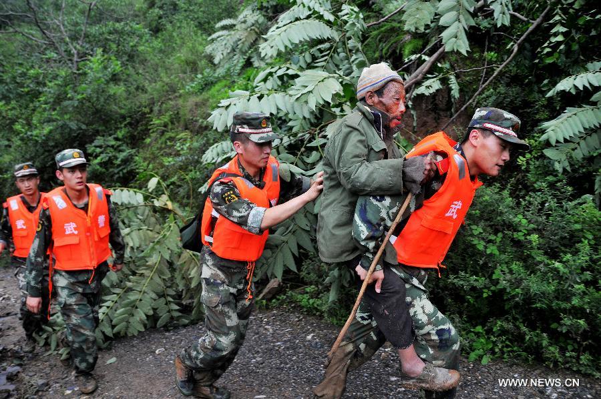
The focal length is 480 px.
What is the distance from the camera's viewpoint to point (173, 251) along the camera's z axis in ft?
21.0

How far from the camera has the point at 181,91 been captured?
1227 centimetres

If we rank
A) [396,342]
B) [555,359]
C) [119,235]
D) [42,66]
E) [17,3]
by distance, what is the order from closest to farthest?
[396,342] → [555,359] → [119,235] → [42,66] → [17,3]

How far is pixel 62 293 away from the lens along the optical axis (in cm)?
513

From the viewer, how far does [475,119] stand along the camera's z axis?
3.54 metres

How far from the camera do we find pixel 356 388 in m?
4.39

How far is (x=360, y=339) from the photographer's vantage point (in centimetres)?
398

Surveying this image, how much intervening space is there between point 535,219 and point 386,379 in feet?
7.21

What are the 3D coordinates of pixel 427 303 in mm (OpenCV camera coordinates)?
(933, 766, 3521)

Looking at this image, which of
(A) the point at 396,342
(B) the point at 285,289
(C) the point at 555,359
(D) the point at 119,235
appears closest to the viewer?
(A) the point at 396,342

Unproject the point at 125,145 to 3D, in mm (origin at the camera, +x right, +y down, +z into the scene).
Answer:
(-4428, -1358, 12133)

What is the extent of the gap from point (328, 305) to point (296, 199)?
2395mm

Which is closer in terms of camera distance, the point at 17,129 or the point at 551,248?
the point at 551,248

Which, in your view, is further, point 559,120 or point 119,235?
point 119,235

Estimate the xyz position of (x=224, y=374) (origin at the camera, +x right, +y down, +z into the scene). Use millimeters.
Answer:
(-796, 1825, 5000)

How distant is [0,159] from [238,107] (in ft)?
34.9

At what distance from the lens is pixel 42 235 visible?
5164 millimetres

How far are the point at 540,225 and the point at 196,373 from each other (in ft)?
12.0

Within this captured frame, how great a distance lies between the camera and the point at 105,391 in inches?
199

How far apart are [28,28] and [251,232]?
1825 centimetres

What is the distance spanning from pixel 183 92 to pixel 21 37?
898 cm

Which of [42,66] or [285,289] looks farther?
[42,66]

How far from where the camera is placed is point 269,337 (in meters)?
5.72
